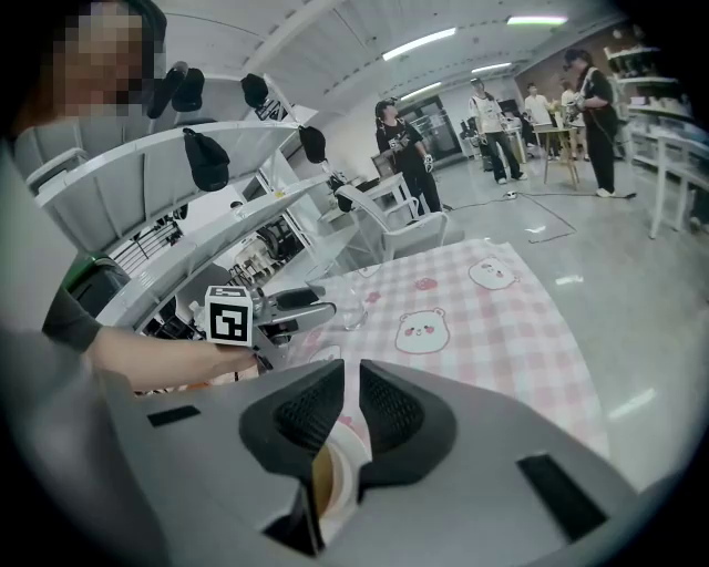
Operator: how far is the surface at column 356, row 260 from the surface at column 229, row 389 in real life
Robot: 158.3 cm
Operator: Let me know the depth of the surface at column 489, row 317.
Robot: 18.8 cm
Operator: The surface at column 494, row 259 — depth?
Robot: 24.9 cm
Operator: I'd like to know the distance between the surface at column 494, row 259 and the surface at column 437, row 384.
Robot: 28.8 cm
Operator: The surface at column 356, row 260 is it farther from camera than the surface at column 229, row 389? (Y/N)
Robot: Y
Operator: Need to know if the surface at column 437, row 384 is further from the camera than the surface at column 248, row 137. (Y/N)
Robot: N
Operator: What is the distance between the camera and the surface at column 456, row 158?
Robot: 372.4 cm
